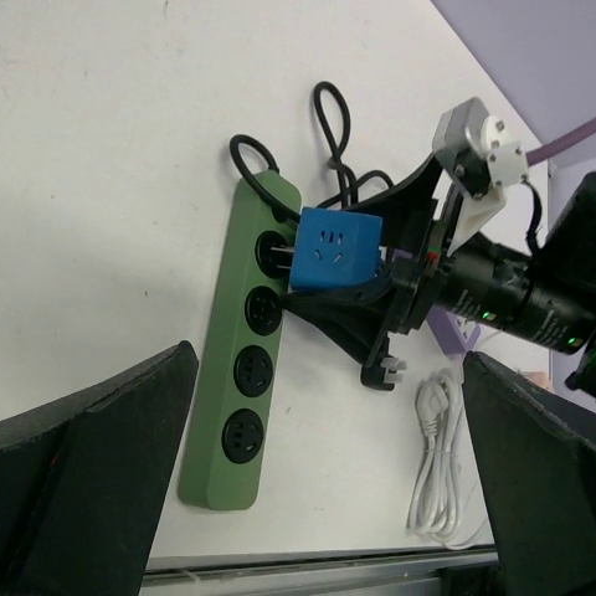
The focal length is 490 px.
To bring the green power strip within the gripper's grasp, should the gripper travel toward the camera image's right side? no
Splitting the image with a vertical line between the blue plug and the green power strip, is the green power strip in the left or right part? left
